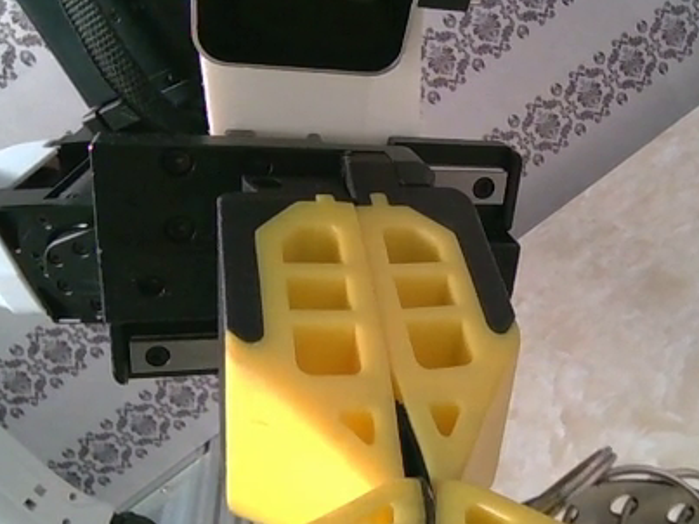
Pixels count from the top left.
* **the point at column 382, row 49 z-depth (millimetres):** 144
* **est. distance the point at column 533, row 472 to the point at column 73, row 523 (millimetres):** 329
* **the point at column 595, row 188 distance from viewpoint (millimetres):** 727
